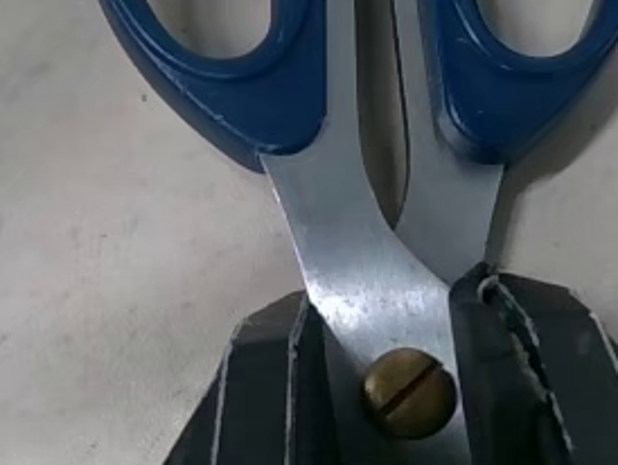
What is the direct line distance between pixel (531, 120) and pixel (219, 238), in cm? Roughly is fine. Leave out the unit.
4

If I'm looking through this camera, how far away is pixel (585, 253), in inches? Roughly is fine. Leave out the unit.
4

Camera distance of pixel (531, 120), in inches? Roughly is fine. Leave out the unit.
4

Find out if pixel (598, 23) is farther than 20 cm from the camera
nope

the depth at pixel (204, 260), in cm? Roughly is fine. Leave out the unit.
11

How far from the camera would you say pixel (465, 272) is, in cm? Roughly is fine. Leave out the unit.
10

